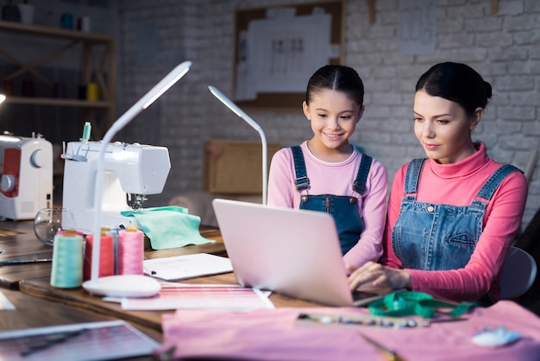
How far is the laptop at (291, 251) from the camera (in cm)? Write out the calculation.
Edge pixels: (213, 200), (353, 303)
Physical size: about 36.7 cm
Size in pixels = sqrt((353 - 213)^2 + (303 - 200)^2) = 174 px
Focal length: about 720 px
Depth = focal length * physical size / size in pixels = 720 * 36.7 / 174 = 151.9 cm
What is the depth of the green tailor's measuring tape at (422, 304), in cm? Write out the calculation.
Edge pixels: (369, 303), (473, 307)
Physical size: about 21.1 cm
Size in pixels = sqrt((473 - 369)^2 + (307 - 303)^2) = 104 px
Depth = focal length * physical size / size in pixels = 720 * 21.1 / 104 = 146.1 cm
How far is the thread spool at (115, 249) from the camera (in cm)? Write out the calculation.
Edge pixels: (109, 228), (115, 274)
Physical size: about 10.9 cm
Size in pixels = sqrt((115 - 109)^2 + (274 - 228)^2) = 46 px
Depth = focal length * physical size / size in pixels = 720 * 10.9 / 46 = 170.6 cm
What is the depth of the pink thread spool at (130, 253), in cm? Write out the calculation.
Edge pixels: (131, 225), (129, 274)
Physical size: about 11.8 cm
Size in pixels = sqrt((131 - 129)^2 + (274 - 225)^2) = 49 px
Depth = focal length * physical size / size in pixels = 720 * 11.8 / 49 = 173.4 cm
